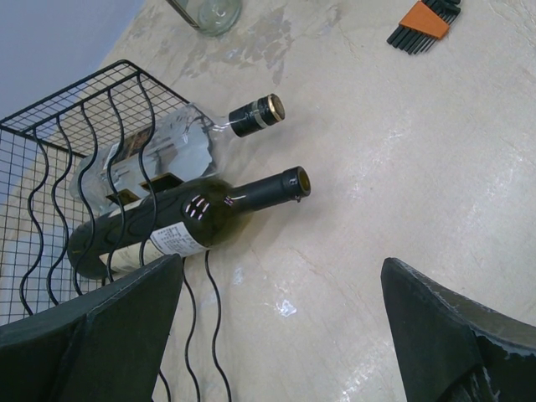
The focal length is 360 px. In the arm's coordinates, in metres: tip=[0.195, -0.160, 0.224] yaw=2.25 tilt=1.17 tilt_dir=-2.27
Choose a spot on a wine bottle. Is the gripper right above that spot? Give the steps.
Wine bottle: pixel (202, 207)
Spot straight below the gripper: (385, 290)
Error right in the image ≈ -0.158 m
Error up in the image ≈ 0.077 m
Image right, in the arm's axes = (cos(yaw), sin(yaw)) = (cos(2.25), sin(2.25)) = (-0.628, 0.778)
Image up, in the arm's axes = (-sin(yaw), cos(yaw)) = (-0.778, -0.628)
Move = error right * image right + error up * image up = -0.158 * (-0.628, 0.778) + 0.077 * (-0.778, -0.628) = (0.039, -0.171) m
Goal = tip + move = (0.195, -0.160) + (0.039, -0.171) = (0.234, -0.331) m
Distance to move = sqrt(0.039^2 + (-0.171)^2) = 0.175 m
Lined up (within 0.02 m)? 0.175 >= 0.02, so no
